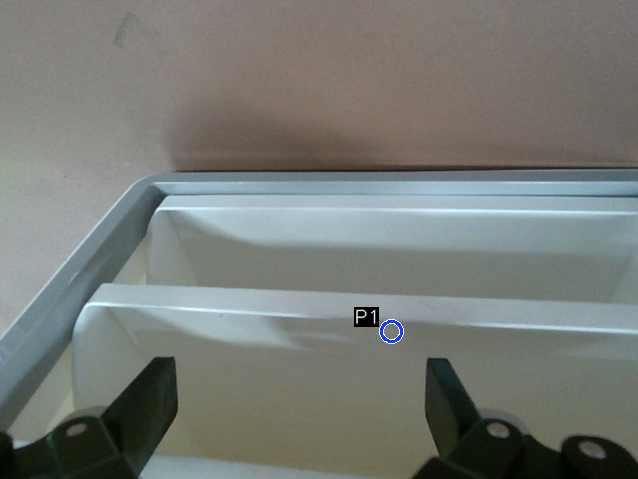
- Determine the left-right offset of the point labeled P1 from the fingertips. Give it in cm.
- 3.4 centimeters right
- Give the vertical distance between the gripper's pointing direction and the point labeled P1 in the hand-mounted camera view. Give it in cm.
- 2.0 centimeters up
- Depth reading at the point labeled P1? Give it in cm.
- 16.2 centimeters
